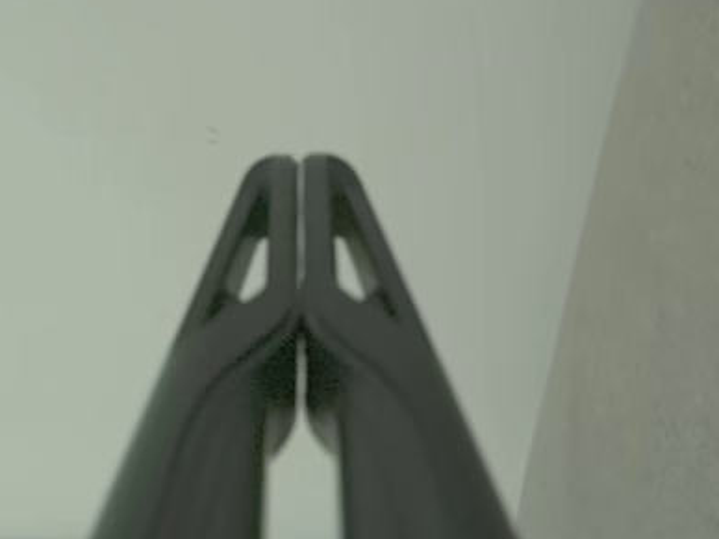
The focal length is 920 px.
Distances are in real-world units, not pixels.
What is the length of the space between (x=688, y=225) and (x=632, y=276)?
0.068 meters

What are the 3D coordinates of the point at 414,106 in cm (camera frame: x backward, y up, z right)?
(-70.9, 13.0, 4.2)

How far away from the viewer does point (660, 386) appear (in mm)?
394

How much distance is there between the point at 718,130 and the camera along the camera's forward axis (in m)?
0.327

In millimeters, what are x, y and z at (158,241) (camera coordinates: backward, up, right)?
(-815, 27, -183)

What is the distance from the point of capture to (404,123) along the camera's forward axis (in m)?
0.720

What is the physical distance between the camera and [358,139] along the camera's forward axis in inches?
28.65

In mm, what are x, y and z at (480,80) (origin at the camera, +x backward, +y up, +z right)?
(-691, 146, 92)

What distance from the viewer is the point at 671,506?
38.1 centimetres

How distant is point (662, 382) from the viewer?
389mm

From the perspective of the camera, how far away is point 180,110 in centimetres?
71.3

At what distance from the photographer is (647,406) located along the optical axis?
1.340 feet

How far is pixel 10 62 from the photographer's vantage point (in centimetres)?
68.0
